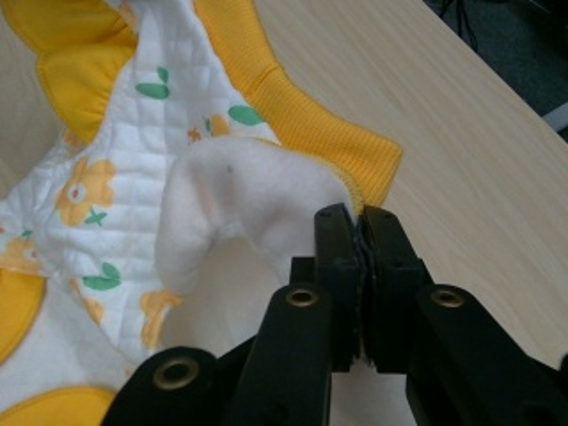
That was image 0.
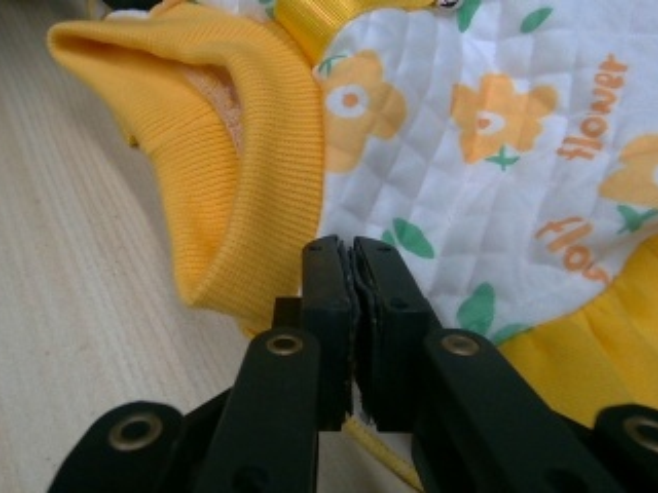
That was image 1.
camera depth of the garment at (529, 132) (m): 0.121
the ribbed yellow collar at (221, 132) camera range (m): 0.120
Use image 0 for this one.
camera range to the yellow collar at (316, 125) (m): 0.100
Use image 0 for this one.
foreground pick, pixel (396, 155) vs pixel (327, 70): pixel (396, 155)
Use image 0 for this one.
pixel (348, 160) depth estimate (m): 0.095
